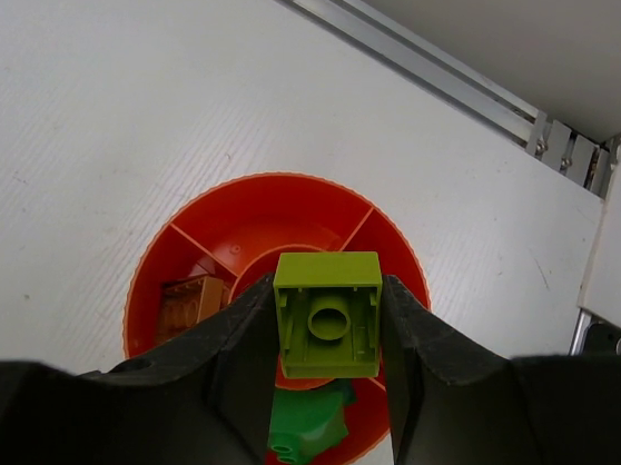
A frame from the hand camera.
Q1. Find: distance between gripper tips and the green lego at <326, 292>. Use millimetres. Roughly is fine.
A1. around 14 millimetres

